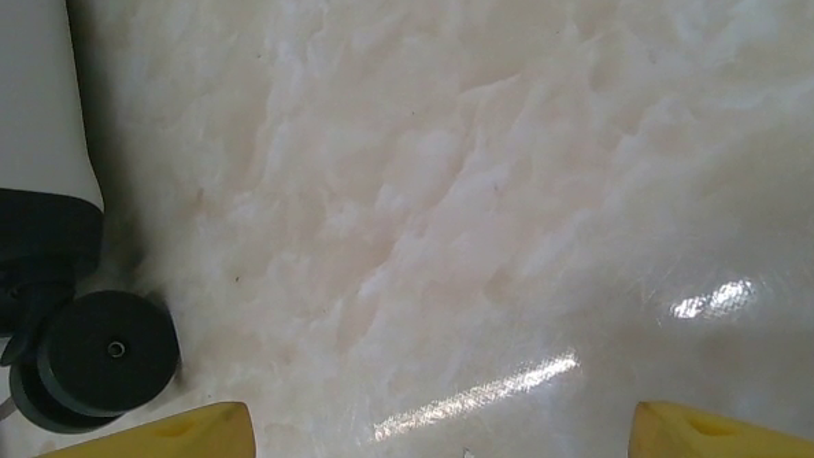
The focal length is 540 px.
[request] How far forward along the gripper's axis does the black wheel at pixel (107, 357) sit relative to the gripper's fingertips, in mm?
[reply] 122 mm in the pointing direction.
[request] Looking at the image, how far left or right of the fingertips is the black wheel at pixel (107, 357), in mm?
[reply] 148 mm left, more or less.
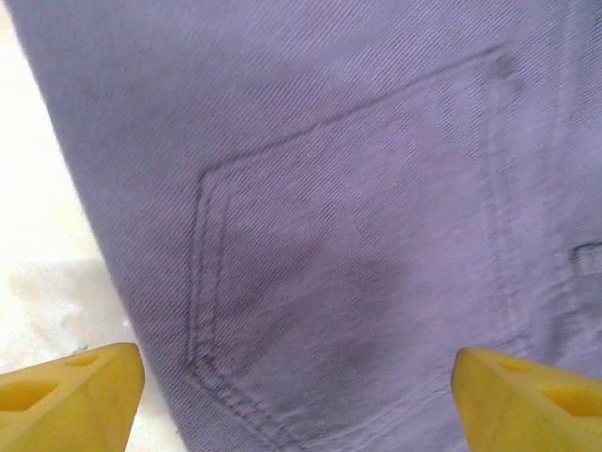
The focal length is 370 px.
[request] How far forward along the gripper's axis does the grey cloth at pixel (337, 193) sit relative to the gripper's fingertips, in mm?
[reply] 53 mm in the pointing direction.
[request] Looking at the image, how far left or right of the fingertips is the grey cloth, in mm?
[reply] 14 mm right, more or less.
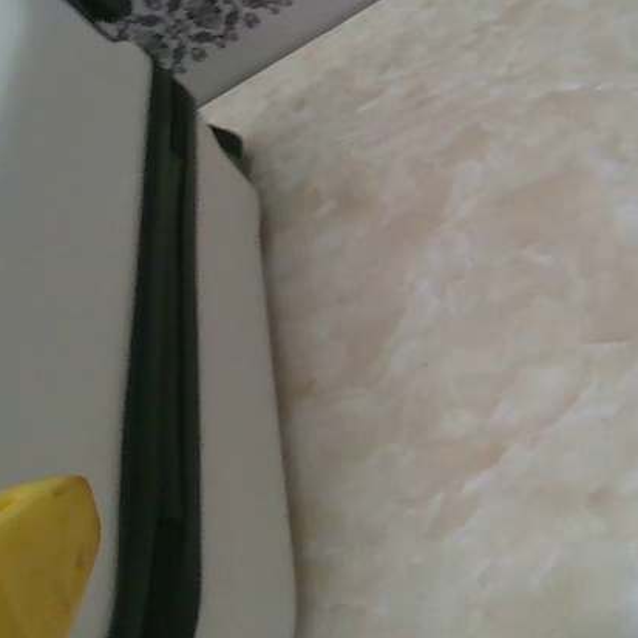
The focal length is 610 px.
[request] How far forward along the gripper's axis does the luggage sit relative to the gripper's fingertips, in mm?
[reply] 120 mm in the pointing direction.
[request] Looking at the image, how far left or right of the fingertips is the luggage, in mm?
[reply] 110 mm left, more or less.
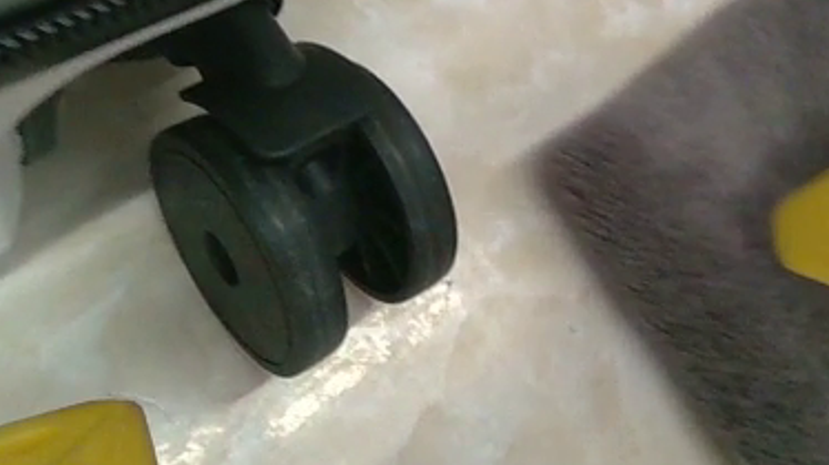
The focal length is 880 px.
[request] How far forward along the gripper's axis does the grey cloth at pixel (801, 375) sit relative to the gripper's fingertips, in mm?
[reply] 133 mm in the pointing direction.
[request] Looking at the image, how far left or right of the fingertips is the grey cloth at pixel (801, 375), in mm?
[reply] 87 mm right, more or less.
